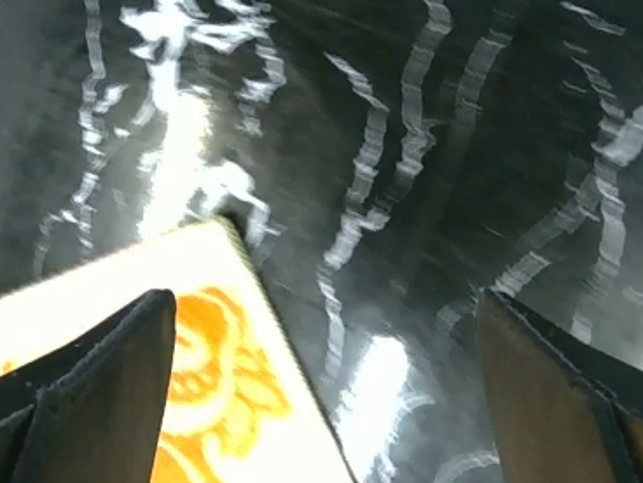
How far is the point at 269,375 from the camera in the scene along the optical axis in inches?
8.99

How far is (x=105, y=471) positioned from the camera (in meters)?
0.104

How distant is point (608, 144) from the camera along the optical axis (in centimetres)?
19.6

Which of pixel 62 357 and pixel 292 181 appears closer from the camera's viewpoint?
pixel 62 357

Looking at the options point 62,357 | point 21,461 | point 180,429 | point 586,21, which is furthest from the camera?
point 180,429

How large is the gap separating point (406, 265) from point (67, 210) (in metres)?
0.113

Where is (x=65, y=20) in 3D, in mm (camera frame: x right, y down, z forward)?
(-80, -69, 213)

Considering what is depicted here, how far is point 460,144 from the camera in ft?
0.665

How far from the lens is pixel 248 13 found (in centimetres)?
20.3

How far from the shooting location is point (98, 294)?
232mm

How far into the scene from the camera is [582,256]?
0.205 m

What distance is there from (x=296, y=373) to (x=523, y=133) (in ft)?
0.343

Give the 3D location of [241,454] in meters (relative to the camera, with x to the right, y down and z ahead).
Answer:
(-0.027, 0.072, 0.237)

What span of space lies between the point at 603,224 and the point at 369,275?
2.83 inches

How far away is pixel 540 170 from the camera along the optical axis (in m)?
0.201

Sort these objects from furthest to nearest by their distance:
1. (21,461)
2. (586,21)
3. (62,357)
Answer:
(586,21) > (62,357) > (21,461)

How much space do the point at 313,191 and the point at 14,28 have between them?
109 millimetres

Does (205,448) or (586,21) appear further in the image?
(205,448)

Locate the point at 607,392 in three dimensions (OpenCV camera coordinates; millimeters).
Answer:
(37, 20, 89)

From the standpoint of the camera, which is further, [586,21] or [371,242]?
[371,242]

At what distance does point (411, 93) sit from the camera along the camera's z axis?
0.201 m

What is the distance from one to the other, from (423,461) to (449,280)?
2.46 inches

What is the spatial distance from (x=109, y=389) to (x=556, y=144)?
0.482 feet
